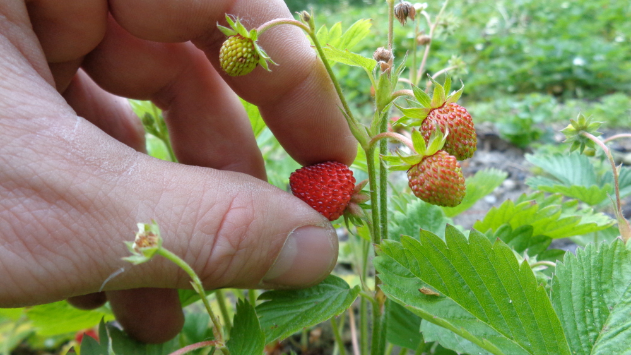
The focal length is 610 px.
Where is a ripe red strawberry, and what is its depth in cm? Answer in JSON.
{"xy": [324, 187], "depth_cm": 15.5}
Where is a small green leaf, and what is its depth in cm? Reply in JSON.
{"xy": [303, 307], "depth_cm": 15.3}
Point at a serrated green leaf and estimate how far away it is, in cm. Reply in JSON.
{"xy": [544, 218], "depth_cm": 17.2}
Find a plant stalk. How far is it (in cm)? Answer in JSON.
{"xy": [200, 292], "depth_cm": 12.5}
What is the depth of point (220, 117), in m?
0.20
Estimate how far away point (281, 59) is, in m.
0.17
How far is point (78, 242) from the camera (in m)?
0.14
